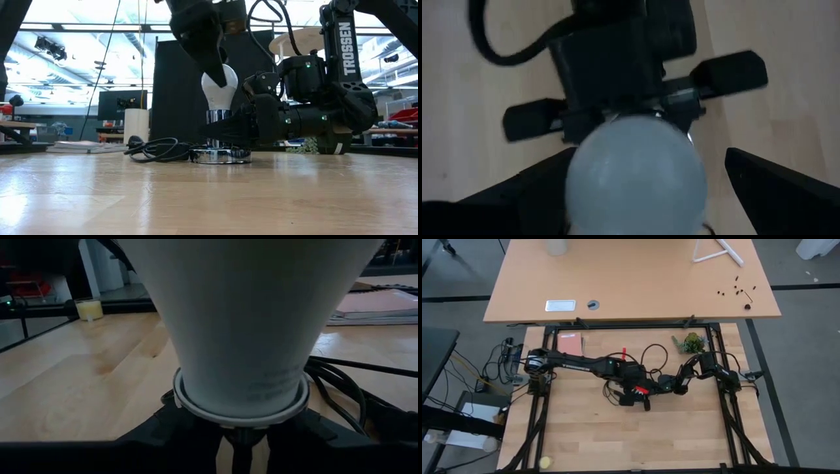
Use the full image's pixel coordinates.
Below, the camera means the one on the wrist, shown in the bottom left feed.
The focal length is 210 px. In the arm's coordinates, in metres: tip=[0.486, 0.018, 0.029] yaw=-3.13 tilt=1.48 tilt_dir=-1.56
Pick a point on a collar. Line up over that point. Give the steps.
Collar: pixel (243, 421)
Where the gripper would land: (230, 453)
Offset right in the picture: about 0.002 m
Offset up in the picture: about -0.039 m (measured parallel to the ground, though from here the point appears above the landing spot)
Picture right, in the arm's axes = (cos(yaw), sin(yaw)) = (cos(-3.13), sin(-3.13)) = (-1.000, -0.012)
Picture up, in the arm's axes = (-sin(yaw), cos(yaw)) = (0.012, -1.000)
Move = offset right * picture right + offset up * picture up = 0.002 * (-1.000, -0.012) + (-0.039) * (0.012, -1.000) = (-0.002, 0.039) m
Target = tip + move = (0.486, 0.018) + (-0.002, 0.039) = (0.484, 0.057) m
Length of the move = sqrt((-0.002)^2 + 0.039^2) = 0.039 m
Lined up before moving (within 0.02 m)? 0.039 >= 0.02, so no
